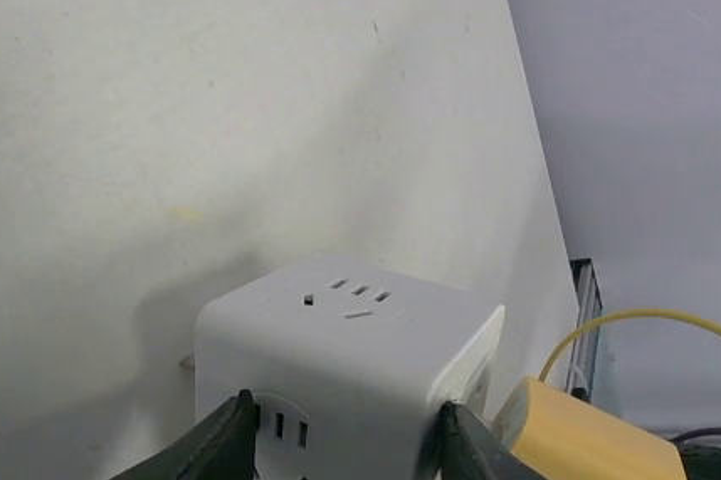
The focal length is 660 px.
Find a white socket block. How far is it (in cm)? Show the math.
Pixel: (350, 349)
Edge pixels: (196, 349), (432, 441)
Apparent size = sqrt((432 - 196)^2 + (441 - 349)^2) = 253 px
True size: about 5.9 cm
Depth = focal length * true size / apparent size = 660 * 5.9 / 253 = 15.4 cm
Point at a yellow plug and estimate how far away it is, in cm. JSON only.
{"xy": [622, 470], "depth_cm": 18.4}
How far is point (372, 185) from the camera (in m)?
0.296
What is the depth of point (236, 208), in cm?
21.1
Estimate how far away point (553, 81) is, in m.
0.637
